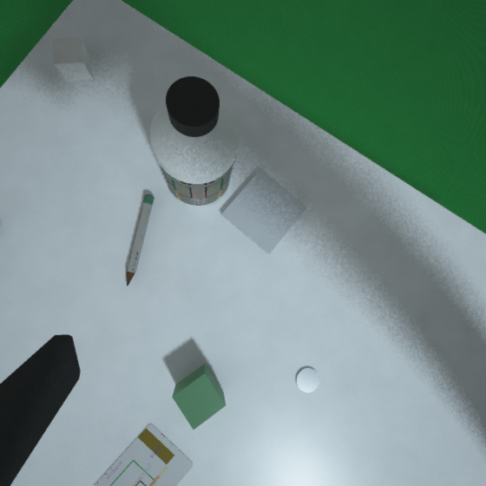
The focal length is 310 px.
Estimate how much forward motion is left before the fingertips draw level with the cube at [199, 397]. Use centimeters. 13.1 cm
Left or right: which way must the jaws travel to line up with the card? left
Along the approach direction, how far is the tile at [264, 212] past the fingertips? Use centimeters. 23.2 cm
